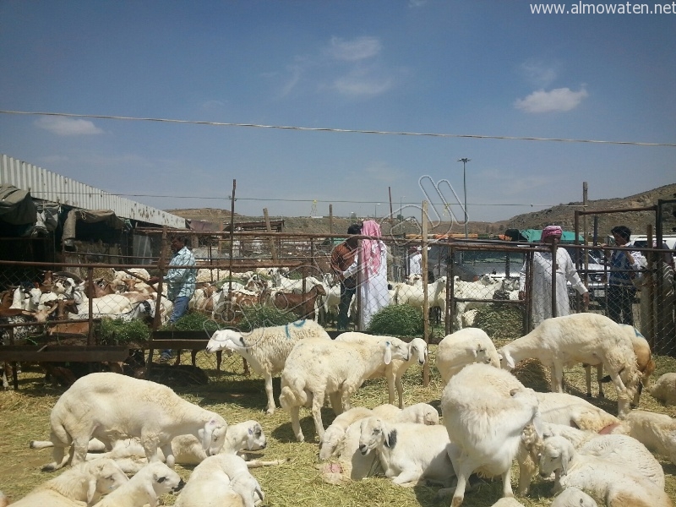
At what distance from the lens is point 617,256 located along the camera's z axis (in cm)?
1100

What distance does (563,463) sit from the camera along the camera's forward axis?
4289mm

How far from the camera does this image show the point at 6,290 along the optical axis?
11.2m

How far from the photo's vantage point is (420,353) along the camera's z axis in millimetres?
6508

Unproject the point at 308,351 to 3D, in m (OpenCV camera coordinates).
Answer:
(-0.34, 1.15, 6.16)

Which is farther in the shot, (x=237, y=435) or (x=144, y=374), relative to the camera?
(x=144, y=374)

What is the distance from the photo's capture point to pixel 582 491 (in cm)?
395

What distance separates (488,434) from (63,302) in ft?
28.6

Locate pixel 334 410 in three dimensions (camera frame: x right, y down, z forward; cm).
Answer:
(-5, 196, 654)

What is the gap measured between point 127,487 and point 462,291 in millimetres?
10411

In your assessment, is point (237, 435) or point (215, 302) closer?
point (237, 435)

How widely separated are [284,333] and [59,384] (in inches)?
139

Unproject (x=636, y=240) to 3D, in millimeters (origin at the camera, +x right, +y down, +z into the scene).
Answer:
(8504, -373, 14891)

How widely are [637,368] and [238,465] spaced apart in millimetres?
5212

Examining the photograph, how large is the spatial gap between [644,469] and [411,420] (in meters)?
2.21

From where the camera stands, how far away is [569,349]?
266 inches

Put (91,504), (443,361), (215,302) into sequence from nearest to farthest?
(91,504) < (443,361) < (215,302)

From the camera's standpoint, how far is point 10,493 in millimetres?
4539

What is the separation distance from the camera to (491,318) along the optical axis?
9.48m

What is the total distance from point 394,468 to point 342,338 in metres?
2.30

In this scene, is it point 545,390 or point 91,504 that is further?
point 545,390

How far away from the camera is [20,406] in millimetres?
7000

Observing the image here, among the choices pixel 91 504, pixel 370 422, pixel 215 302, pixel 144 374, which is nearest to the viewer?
pixel 91 504
